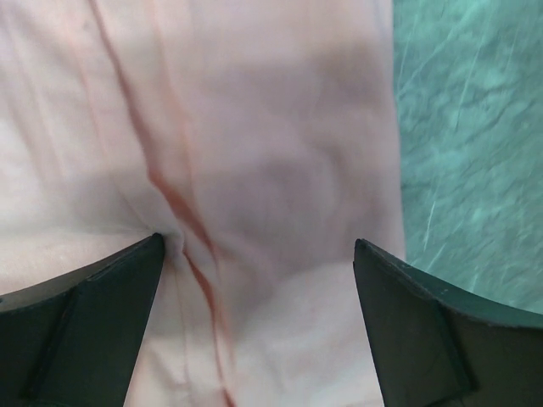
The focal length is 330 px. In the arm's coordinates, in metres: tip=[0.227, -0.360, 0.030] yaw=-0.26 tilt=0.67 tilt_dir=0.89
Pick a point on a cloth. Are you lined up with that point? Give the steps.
Cloth: at (229, 127)
Spot straight below the gripper: (248, 232)
Error right in the picture ≈ -0.008 m
Error up in the picture ≈ 0.051 m
Picture right, in the arm's axes = (cos(yaw), sin(yaw)) = (cos(-0.26), sin(-0.26)) = (0.966, -0.257)
Picture up, in the arm's axes = (-sin(yaw), cos(yaw)) = (0.257, 0.966)
Move = error right × picture right + error up × picture up = -0.008 × (0.966, -0.257) + 0.051 × (0.257, 0.966) = (0.005, 0.051) m
Goal = tip + move = (0.227, -0.360) + (0.005, 0.051) = (0.232, -0.309) m
Length of the move = √(0.005² + 0.051²) = 0.051 m
Lined up (within 0.02 m)? 0.051 ≥ 0.02, so no
